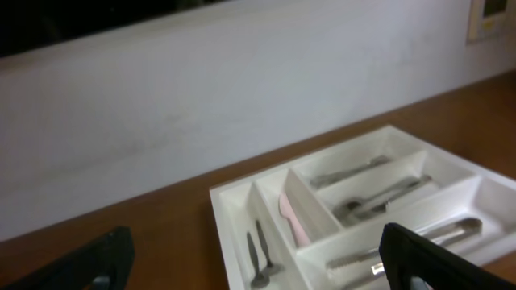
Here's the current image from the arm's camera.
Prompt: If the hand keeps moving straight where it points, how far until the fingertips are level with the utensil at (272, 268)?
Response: approx. 19.7 centimetres

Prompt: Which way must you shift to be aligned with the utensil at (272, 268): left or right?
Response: right

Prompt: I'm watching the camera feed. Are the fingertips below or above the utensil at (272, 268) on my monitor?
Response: above

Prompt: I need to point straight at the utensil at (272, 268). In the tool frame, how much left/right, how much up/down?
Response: 2.1 centimetres right, 26.4 centimetres down

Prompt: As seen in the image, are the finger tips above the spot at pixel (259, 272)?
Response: yes

